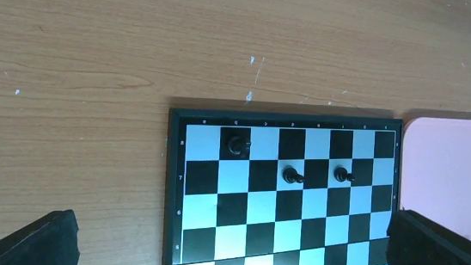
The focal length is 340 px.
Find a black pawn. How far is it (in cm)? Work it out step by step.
Location: (290, 175)
Endpoints: (283, 169), (299, 183)
Span in pixels = √((299 − 283)² + (183 − 169)²) = 21 px
True span ≈ 2.2 cm
Depth = focal length × true span ÷ span in pixels = 340 × 2.2 ÷ 21 = 35.6 cm
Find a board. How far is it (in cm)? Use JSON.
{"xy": [257, 243], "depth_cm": 33.3}
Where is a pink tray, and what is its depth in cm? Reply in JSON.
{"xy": [454, 181], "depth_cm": 45.7}
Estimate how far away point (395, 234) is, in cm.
9.0
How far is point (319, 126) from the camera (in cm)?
35.8
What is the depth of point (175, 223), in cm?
30.4
